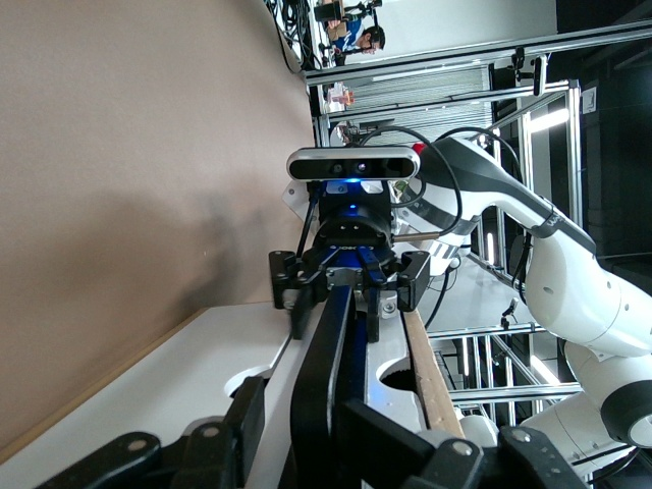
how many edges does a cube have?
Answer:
twelve edges
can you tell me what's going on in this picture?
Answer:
a white robot arm with a black gripper and a camera mounted on it is next to a plain beige surface, with metal framing and a person in the background.
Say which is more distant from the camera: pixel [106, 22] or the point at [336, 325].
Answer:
pixel [106, 22]
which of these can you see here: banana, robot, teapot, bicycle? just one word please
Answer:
robot
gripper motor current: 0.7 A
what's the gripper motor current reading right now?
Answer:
0.7 A
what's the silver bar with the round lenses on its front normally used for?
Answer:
it's a camera, used to capture images so a robot can see what's around it.
